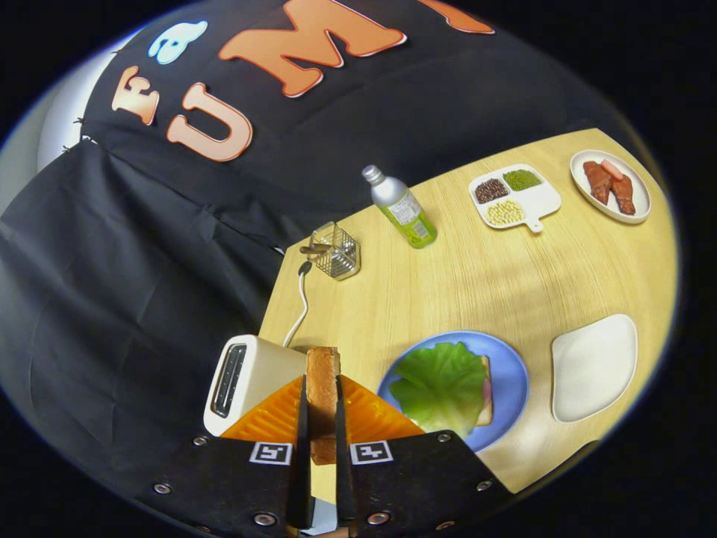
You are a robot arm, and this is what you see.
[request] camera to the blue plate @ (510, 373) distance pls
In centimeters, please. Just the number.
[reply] 22.7
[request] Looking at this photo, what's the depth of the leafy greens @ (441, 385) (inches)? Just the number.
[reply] 10.3
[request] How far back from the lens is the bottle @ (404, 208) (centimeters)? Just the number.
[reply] 38.5
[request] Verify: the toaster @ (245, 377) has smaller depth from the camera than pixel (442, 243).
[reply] Yes
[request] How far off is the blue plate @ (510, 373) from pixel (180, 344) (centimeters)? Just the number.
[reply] 100.6
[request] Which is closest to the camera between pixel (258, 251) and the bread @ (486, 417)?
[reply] bread @ (486, 417)
